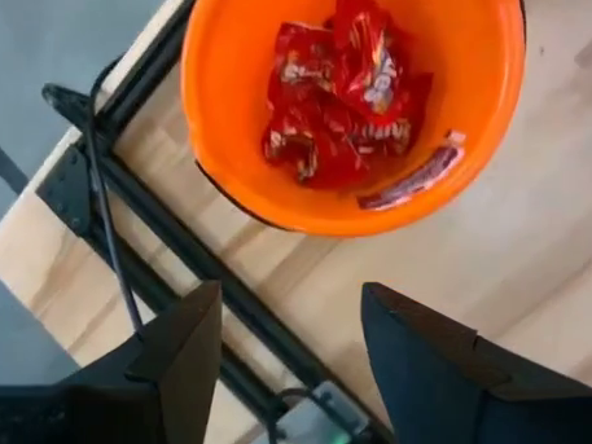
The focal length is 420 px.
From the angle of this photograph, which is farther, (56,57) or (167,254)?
(56,57)

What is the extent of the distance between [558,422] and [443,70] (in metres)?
0.264

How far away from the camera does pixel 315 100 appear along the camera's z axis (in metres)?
0.286

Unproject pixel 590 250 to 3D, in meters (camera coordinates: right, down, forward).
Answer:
(0.220, 0.022, 0.336)

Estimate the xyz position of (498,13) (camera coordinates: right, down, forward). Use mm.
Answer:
(92, -96, 203)

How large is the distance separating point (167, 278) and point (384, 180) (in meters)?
0.213

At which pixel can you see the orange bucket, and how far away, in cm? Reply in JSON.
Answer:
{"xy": [227, 119], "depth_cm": 24.9}

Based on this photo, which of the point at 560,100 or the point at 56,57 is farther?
the point at 56,57

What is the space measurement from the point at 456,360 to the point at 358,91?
215mm

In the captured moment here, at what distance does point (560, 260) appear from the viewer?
33.9cm

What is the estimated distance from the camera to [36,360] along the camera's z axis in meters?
1.387

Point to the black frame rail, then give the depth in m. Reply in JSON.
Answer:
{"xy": [162, 236], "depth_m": 0.359}

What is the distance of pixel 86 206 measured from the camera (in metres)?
0.357

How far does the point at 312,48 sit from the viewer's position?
290 millimetres

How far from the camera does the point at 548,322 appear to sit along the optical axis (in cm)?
34.6

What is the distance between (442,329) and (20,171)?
5.024 ft

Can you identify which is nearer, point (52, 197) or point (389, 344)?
point (389, 344)

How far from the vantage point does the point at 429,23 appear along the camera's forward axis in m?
0.260

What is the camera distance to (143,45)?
353 mm
